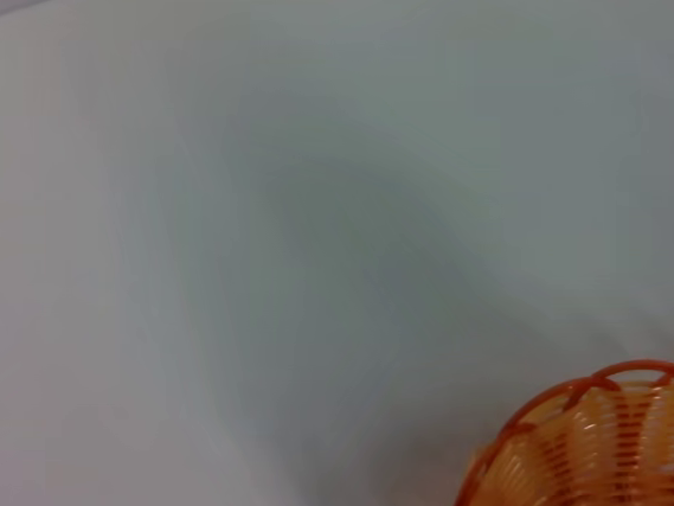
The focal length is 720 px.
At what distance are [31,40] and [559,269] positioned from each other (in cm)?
23.5

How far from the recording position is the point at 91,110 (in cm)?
28.4

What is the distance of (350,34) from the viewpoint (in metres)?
0.34

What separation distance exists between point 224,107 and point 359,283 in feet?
0.31

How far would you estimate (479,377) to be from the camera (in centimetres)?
26.9

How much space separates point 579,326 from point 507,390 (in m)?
0.04

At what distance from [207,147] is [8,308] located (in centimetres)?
9.7

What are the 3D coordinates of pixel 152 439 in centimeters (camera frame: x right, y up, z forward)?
(-5.9, -6.0, 23.0)

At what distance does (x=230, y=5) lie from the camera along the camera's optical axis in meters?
0.33

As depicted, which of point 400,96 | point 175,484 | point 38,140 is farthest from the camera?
point 400,96

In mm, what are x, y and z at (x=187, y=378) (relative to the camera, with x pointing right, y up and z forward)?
(-50, -42, 242)

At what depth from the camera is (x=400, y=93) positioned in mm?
327

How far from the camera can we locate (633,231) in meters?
0.32

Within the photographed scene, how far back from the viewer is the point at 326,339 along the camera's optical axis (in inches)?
10.28

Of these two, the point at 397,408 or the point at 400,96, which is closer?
the point at 397,408

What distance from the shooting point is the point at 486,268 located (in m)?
0.29

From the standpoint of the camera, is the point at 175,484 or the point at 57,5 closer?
the point at 175,484

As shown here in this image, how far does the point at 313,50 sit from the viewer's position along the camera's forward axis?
327 millimetres

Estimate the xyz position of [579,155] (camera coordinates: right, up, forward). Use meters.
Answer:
(0.111, 0.044, 0.335)

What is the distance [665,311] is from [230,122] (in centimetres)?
19.5

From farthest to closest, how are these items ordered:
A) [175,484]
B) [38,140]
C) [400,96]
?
[400,96] → [38,140] → [175,484]

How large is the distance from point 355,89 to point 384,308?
10.6 centimetres

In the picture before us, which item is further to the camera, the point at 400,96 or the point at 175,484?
the point at 400,96
